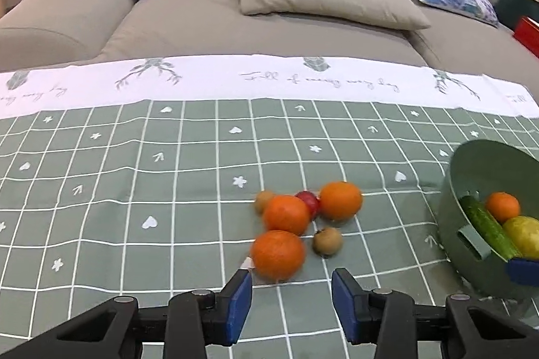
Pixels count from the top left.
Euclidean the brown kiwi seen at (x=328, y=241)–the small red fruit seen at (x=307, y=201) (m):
0.049
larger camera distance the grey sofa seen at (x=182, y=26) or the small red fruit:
grey sofa
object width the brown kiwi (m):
0.030
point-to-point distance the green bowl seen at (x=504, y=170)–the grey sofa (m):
0.656
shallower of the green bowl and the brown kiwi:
brown kiwi
